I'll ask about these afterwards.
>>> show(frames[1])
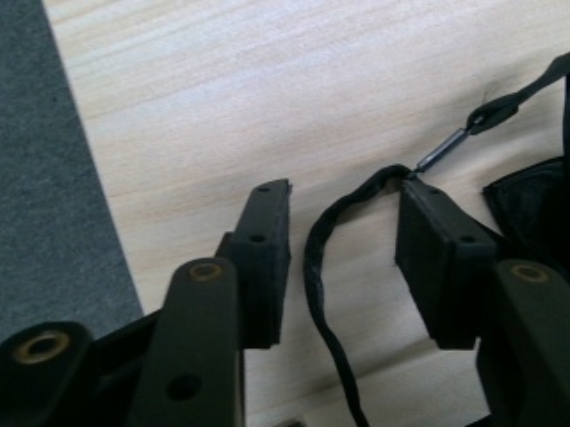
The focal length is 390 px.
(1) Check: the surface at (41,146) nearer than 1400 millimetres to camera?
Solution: Yes.
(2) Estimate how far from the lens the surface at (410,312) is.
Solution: About 122 millimetres.
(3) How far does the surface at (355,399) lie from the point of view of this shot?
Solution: About 124 millimetres.
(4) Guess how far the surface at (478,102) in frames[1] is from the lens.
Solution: About 119 millimetres.
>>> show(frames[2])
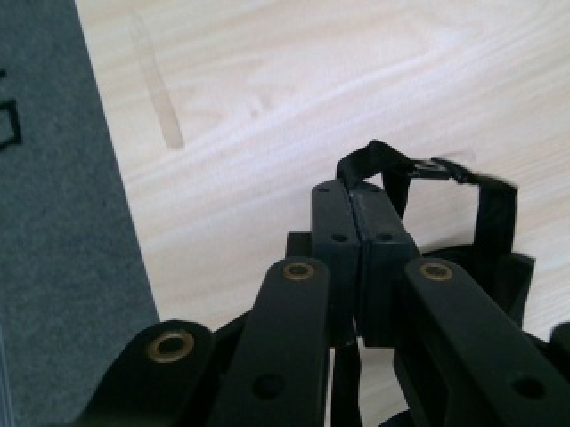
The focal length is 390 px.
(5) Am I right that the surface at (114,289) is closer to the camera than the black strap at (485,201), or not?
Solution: No.
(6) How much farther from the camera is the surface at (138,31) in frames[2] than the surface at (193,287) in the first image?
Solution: 155 millimetres.
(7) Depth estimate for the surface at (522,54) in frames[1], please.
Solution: About 117 millimetres.
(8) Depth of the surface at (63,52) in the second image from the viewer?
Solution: About 1086 millimetres.
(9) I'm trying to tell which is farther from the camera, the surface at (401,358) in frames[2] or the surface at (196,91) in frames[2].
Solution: The surface at (196,91) in frames[2].
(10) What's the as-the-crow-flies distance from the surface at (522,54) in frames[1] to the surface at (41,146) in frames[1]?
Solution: About 1000 millimetres.
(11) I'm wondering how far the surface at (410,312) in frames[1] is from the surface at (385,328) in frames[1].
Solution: About 10 millimetres.
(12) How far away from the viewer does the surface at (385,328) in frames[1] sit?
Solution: About 123 millimetres.
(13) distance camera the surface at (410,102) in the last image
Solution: About 193 millimetres.
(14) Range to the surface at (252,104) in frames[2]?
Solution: About 206 millimetres.
